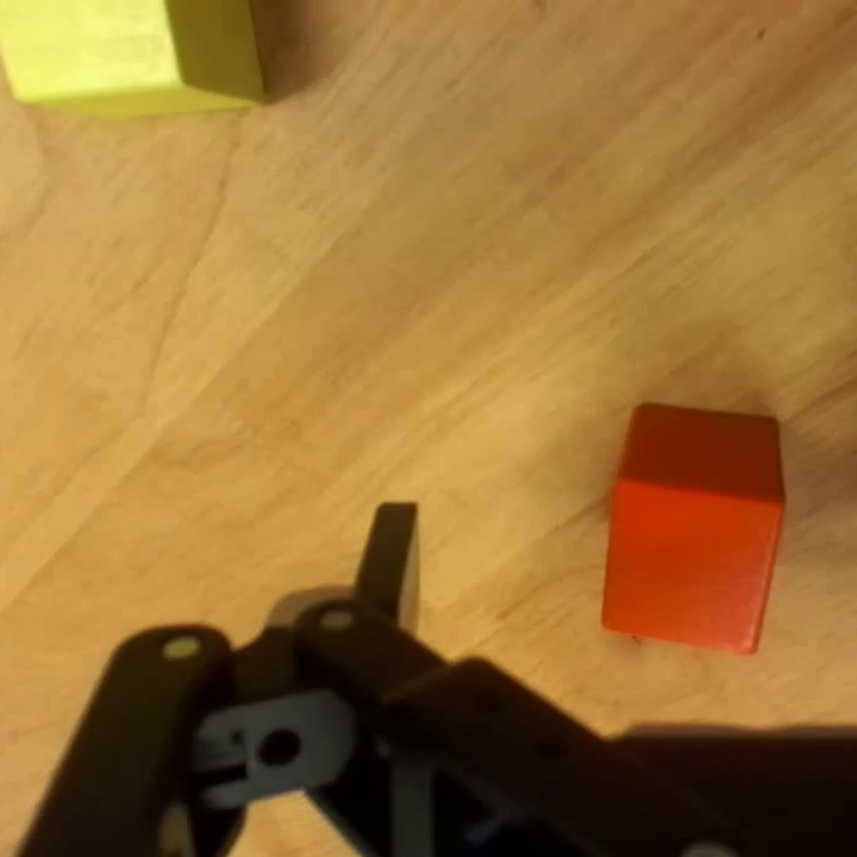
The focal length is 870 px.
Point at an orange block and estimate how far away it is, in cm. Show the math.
Pixel: (690, 565)
Endpoints: (677, 643), (710, 410)
Span in pixels = sqrt((710 - 677)^2 + (643 - 410)^2) = 235 px
Physical span ≈ 4.4 cm
Distance from the camera = focal length * physical span / span in pixels = 870 * 4.4 / 235 = 16.3 cm
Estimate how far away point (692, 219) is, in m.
0.158
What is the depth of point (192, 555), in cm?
22.6
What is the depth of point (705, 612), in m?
0.154
